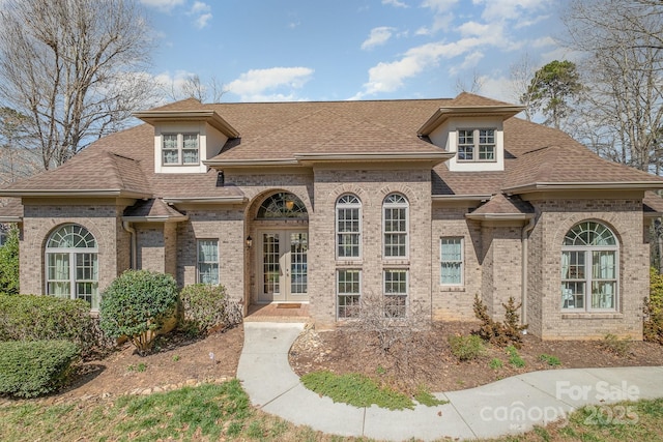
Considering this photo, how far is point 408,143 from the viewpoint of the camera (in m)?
8.96

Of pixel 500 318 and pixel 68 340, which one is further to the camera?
pixel 500 318

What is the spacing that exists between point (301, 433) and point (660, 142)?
22.0m

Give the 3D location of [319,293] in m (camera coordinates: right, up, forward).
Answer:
(-0.36, -2.17, 9.19)

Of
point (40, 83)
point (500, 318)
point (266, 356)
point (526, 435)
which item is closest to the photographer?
point (526, 435)

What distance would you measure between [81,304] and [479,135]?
13012 millimetres

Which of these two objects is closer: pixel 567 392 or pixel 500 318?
pixel 567 392

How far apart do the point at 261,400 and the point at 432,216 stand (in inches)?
287

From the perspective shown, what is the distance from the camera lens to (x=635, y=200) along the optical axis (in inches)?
328

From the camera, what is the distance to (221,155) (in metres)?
9.80

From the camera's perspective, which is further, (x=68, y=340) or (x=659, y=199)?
(x=659, y=199)

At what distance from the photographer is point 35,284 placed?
870 cm

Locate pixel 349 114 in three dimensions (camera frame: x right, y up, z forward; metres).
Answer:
(0.81, 4.79, 13.80)

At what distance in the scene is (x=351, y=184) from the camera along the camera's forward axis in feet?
29.9

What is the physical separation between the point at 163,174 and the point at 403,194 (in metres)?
8.28

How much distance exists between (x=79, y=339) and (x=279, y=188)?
21.5 feet

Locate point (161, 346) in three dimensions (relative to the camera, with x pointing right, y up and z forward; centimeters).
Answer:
(-454, -334, 820)

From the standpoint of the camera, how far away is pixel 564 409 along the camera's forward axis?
17.5 feet

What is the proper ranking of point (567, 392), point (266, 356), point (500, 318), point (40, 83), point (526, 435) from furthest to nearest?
point (40, 83) → point (500, 318) → point (266, 356) → point (567, 392) → point (526, 435)

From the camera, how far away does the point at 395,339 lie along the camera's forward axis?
22.0 ft

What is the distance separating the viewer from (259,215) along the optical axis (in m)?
11.3

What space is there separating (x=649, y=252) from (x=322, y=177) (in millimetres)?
9274

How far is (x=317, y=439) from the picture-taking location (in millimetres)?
4605
